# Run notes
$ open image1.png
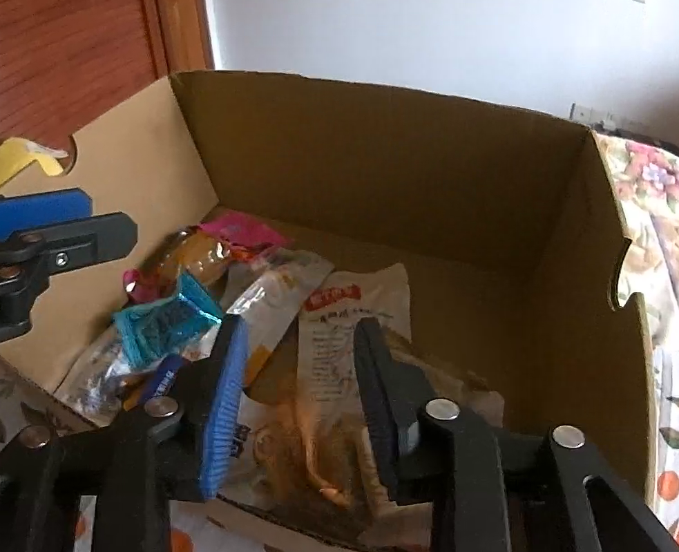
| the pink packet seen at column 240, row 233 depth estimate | 30.2 cm |
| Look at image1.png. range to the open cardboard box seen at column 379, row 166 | 27.5 cm |
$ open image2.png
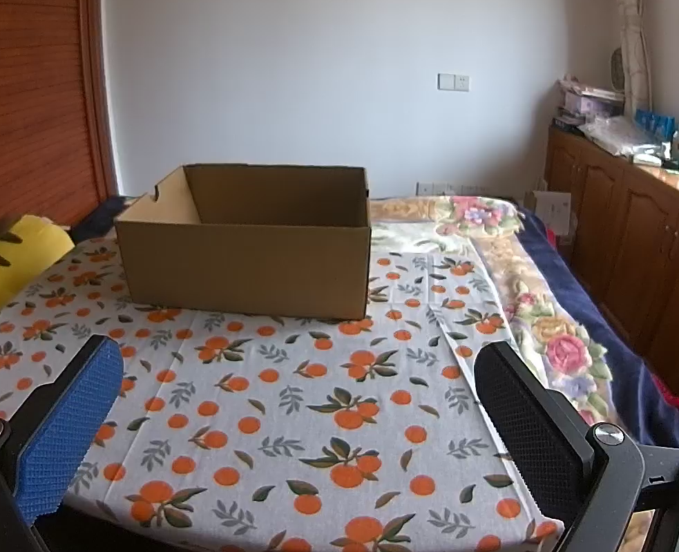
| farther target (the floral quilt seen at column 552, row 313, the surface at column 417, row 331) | The floral quilt seen at column 552, row 313 |
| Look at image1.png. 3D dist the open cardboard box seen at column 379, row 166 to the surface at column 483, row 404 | 16.4 cm |
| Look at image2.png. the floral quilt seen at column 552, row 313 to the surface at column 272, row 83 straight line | 176.5 cm |
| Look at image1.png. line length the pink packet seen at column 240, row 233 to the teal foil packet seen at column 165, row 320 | 9.8 cm |
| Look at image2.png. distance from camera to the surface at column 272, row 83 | 202.2 cm |
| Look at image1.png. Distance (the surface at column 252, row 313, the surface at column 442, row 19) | 171.6 cm |
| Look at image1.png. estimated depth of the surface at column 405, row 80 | 175.0 cm |
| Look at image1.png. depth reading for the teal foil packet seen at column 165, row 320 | 22.8 cm |
